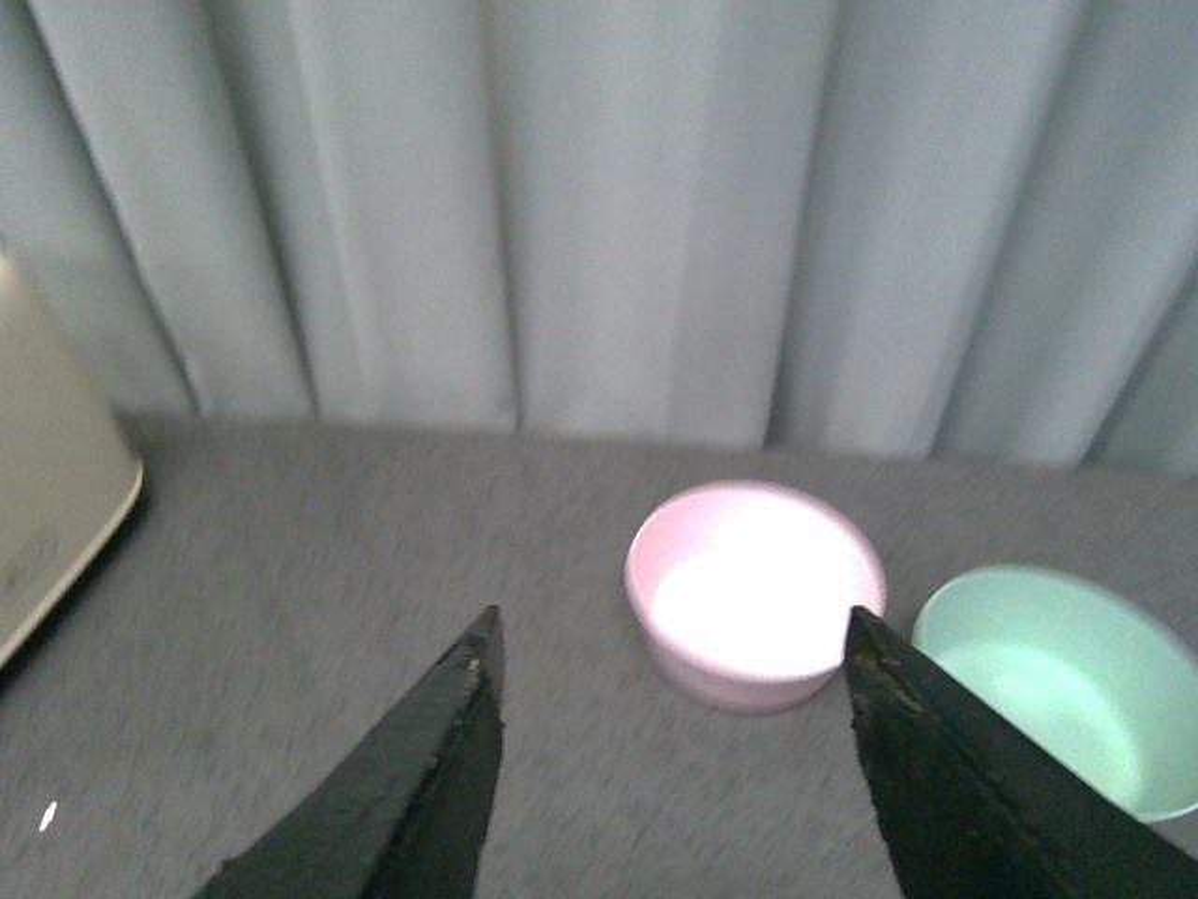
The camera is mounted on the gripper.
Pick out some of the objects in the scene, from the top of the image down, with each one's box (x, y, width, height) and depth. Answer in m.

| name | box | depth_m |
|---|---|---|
| gray curtain | [0, 0, 1198, 474] | 0.409 |
| pink bowl | [625, 481, 260, 231] | 0.410 |
| green bowl | [913, 567, 285, 255] | 0.347 |

